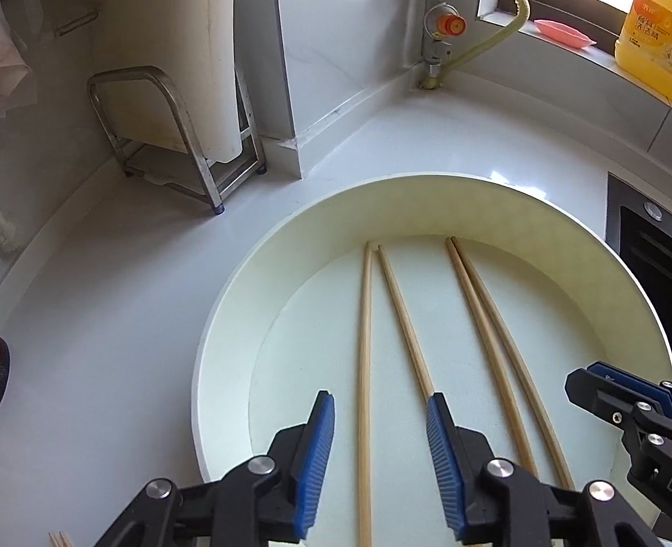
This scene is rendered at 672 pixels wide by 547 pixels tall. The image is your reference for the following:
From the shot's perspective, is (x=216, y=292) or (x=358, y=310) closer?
(x=358, y=310)

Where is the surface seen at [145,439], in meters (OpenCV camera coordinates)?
(-0.155, 0.122, 0.219)

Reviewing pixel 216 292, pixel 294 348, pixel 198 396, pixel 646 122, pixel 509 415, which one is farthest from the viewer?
pixel 646 122

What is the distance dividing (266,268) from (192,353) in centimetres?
10.8

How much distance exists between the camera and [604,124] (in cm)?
36.9

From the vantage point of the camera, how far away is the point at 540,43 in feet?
1.149

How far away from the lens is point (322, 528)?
0.158 m

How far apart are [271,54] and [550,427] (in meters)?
0.372

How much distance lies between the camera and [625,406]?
0.101 metres

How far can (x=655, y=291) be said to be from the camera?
1.084 feet

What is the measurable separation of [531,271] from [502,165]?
0.184m

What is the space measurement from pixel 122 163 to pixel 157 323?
10.94 inches

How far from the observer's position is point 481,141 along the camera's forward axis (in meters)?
0.399

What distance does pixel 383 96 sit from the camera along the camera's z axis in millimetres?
431

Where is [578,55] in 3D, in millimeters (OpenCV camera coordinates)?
(323, -329, 327)

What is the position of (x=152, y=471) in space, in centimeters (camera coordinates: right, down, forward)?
(-14.6, 14.2, 20.4)

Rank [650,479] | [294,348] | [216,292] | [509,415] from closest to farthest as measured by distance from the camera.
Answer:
[650,479]
[509,415]
[294,348]
[216,292]

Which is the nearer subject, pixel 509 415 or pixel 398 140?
pixel 509 415

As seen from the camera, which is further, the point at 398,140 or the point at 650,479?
the point at 398,140

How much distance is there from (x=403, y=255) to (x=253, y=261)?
0.380 ft

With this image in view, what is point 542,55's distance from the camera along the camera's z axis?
0.362 metres

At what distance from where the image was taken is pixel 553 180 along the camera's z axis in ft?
1.160

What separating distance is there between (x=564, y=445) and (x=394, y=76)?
489 millimetres
